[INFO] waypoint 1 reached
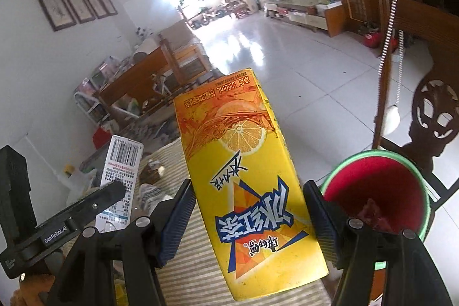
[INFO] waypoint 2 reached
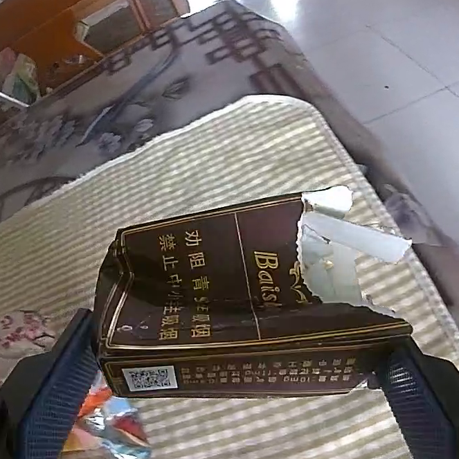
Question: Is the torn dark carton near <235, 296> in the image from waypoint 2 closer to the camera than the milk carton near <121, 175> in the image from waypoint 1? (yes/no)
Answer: Yes.

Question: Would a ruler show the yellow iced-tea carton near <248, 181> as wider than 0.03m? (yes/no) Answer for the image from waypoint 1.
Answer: Yes.

